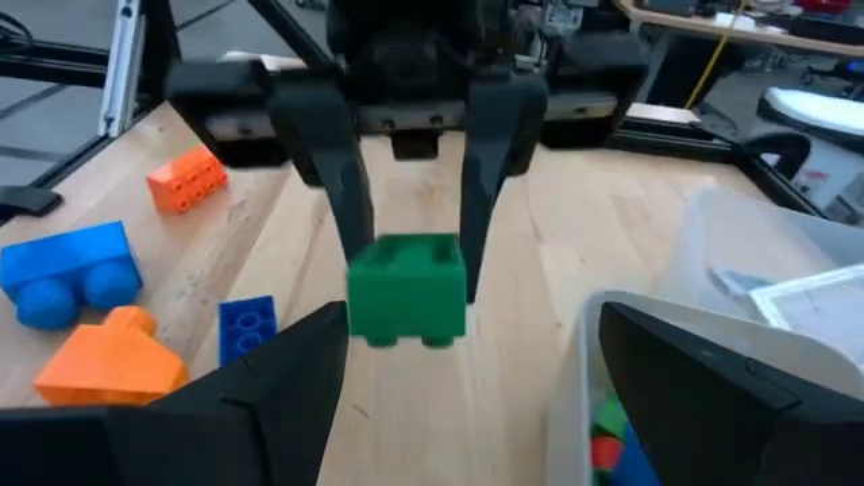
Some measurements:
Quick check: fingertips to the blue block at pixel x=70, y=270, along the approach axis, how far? Approx. 13.9 cm
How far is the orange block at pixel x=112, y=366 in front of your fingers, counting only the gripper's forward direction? Approx. 8.2 cm
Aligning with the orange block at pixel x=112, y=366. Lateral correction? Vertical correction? Left: 16.9 cm, down: 7.4 cm
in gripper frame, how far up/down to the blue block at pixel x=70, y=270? Down: 4.9 cm
